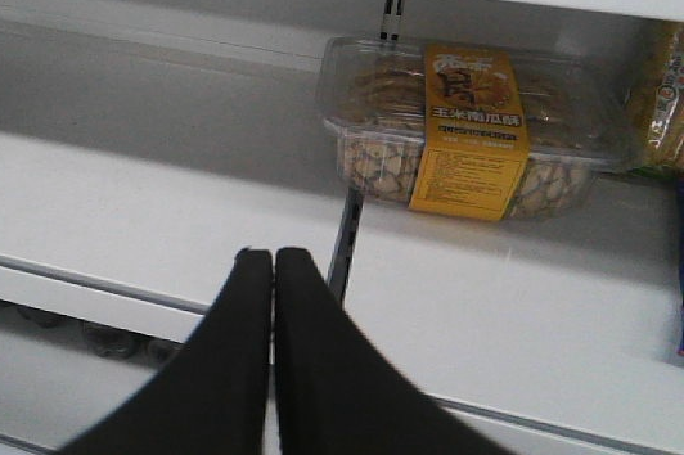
Edge to edge, how wide is the yellow label? Use cm. Answer in JSON.
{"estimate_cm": 7.2}
